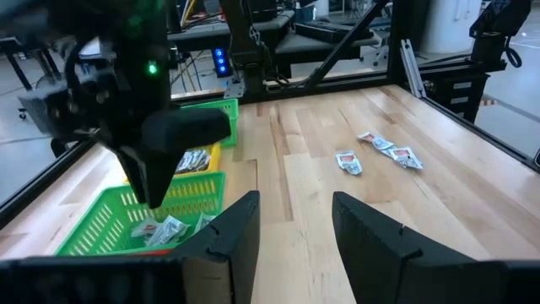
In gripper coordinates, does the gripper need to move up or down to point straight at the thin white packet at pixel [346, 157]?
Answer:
down
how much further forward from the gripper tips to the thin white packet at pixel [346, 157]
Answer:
31.2 centimeters
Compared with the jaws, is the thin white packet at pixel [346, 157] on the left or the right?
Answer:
right
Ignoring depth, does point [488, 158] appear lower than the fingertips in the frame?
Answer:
no
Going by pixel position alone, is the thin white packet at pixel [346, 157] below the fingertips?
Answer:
no
